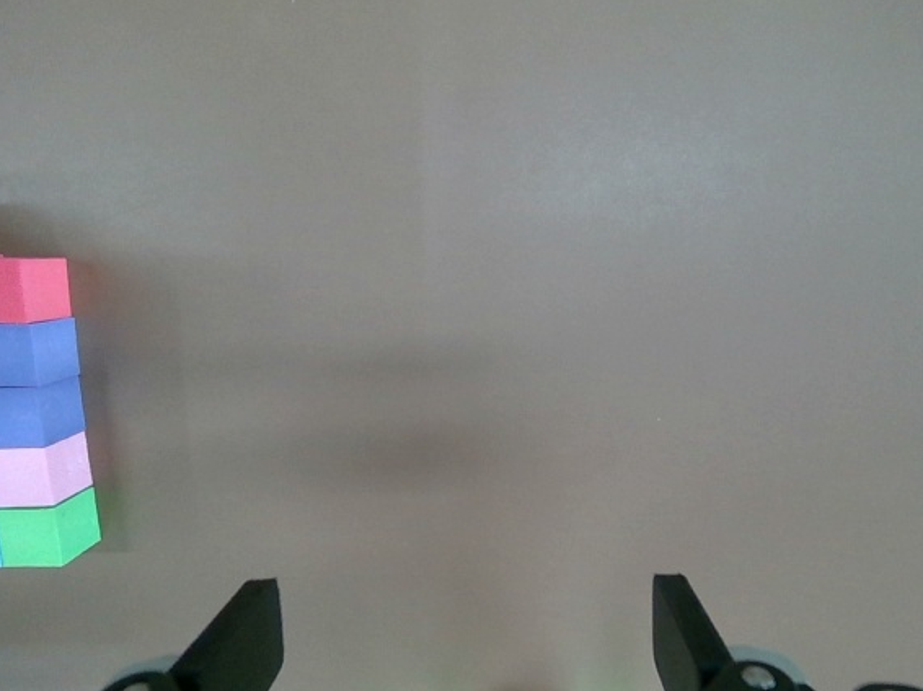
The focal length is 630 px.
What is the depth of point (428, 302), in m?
0.634
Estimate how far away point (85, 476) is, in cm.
66.0
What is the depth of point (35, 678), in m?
0.715
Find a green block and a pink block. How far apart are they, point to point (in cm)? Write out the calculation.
Green block: at (36, 535), depth ≈ 61.5 cm
Pink block: at (25, 476), depth ≈ 60.4 cm
Difference across the image ≈ 6.0 cm
Depth difference = 61.5 - 60.4 = 1.1 cm
Straight-line distance = √(difference across the image² + depth difference²) = √(6.0² + 1.1²) = 6.1 cm
